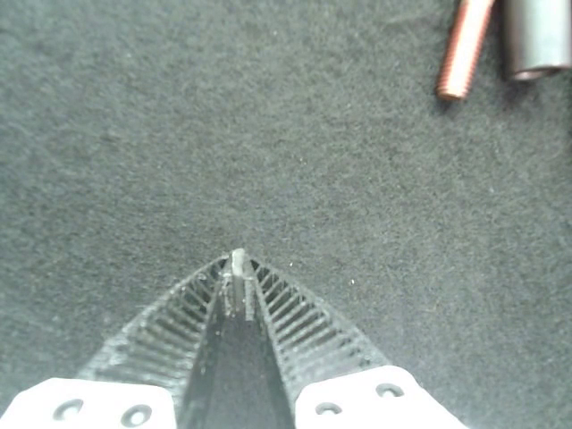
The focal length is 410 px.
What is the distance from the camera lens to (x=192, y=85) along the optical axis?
11.7 cm

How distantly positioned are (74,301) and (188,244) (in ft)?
0.127

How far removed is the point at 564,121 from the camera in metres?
0.125

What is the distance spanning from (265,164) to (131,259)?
4.9 cm

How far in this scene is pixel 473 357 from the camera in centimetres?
13.2

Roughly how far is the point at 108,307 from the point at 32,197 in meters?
0.039

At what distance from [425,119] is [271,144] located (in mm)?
47

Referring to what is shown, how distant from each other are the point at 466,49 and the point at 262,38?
0.057 meters

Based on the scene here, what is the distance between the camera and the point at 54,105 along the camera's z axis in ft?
0.377

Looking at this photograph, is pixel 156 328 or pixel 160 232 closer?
pixel 156 328

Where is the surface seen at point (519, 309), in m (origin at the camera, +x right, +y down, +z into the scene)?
(0.078, 0.033, 0.132)

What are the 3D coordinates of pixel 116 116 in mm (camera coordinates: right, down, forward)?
(-46, -26, 116)

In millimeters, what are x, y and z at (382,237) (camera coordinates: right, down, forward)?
(32, 9, 125)

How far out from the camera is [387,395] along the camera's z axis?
76 mm

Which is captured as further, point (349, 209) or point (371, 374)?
point (349, 209)

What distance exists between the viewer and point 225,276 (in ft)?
0.367

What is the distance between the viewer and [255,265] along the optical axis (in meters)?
0.118

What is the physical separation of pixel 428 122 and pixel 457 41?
2.3 centimetres

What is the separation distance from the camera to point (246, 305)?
11.3 cm

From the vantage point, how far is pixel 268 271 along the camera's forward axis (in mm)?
113
